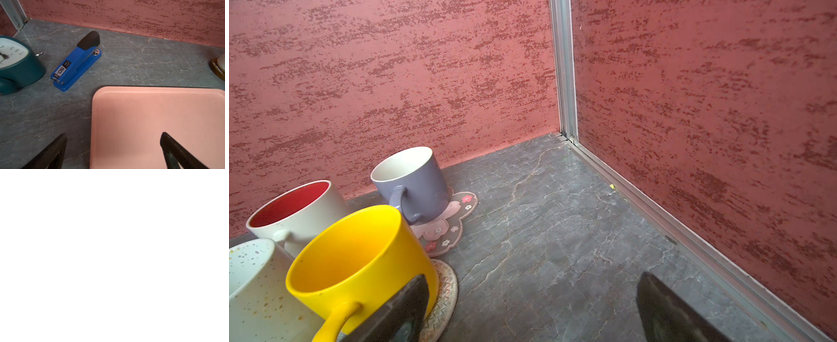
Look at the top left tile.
Input: In this picture, how far from the camera is the blue stapler seen at x=76, y=65?
[a] 11.4cm [b] 20.5cm [c] 36.8cm
Output: b
Input: How far away is the teal clock seen at x=6, y=61 from the hand's fingertips?
[a] 11.3cm [b] 21.3cm [c] 6.0cm
Output: b
Input: In order to align with the blue stapler seen at x=76, y=65, should the arm translate left or right?
[a] right [b] left
Output: b
